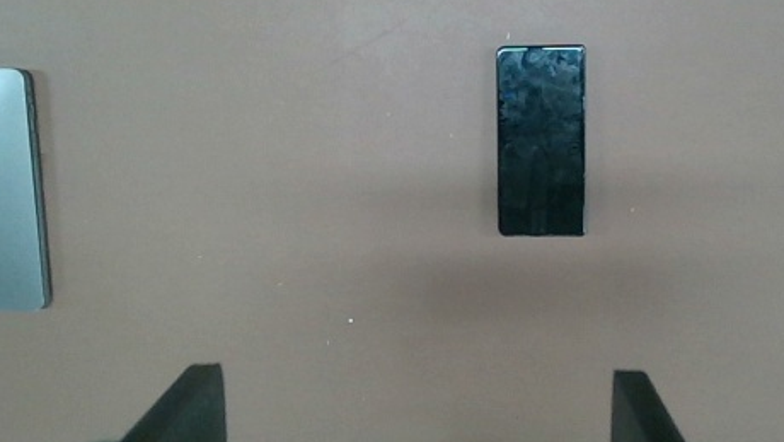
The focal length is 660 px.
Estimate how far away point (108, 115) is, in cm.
56.3
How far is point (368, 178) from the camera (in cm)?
55.9
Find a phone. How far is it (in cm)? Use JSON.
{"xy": [541, 77], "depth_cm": 53.6}
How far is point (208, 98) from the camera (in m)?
0.557
